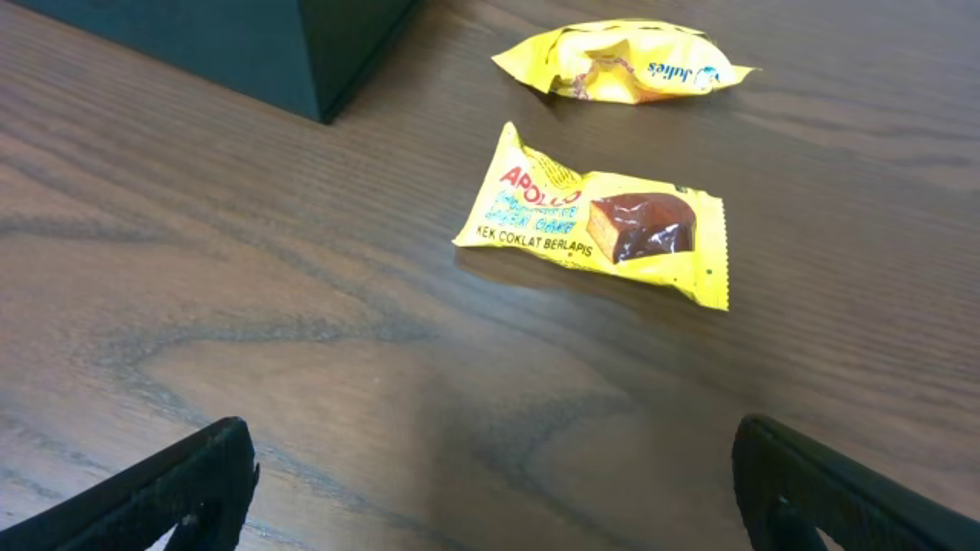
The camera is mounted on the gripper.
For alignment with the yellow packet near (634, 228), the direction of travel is right.
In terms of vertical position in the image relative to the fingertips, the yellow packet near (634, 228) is further up.
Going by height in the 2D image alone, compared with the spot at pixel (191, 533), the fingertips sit higher.
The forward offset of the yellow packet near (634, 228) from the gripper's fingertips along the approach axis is 11.3 centimeters.
